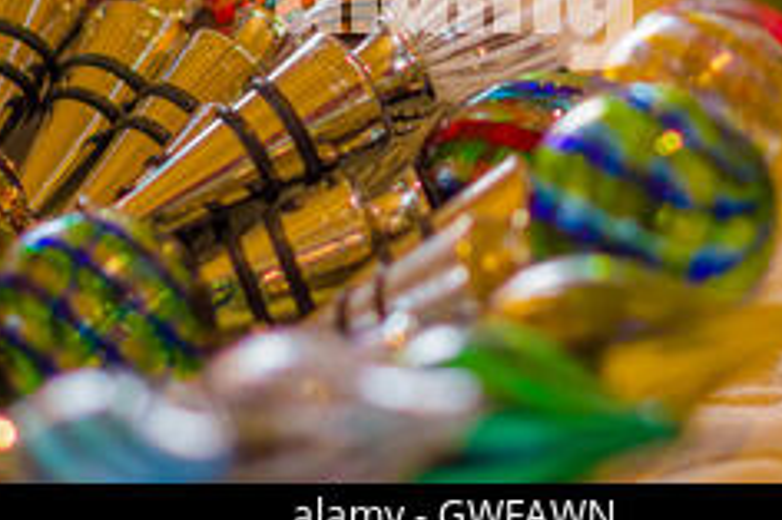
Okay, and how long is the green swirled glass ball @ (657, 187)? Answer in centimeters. Approx. 3.5 cm
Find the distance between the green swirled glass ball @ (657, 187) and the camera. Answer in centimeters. Approx. 34.2 cm
